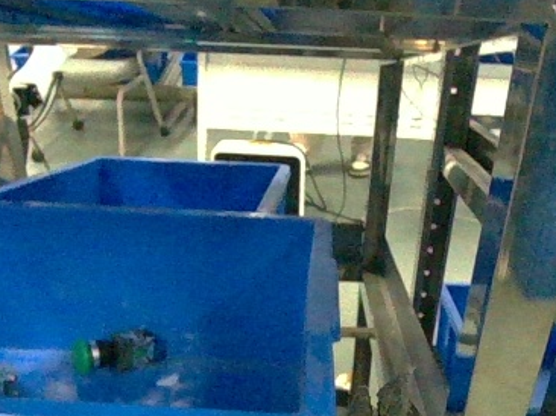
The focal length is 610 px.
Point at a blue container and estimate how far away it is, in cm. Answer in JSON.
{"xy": [114, 182], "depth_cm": 105.2}
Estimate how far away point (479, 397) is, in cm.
35.3
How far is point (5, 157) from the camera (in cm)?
102.4
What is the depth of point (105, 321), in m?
0.67
